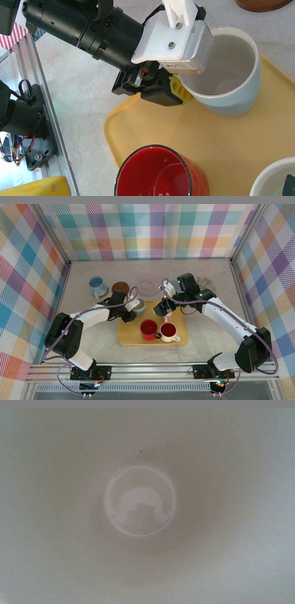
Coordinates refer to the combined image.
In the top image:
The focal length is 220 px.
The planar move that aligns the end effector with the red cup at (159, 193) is 21 mm left and 164 mm down.
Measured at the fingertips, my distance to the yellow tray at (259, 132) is 216 mm.
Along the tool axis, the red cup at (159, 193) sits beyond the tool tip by 143 mm.
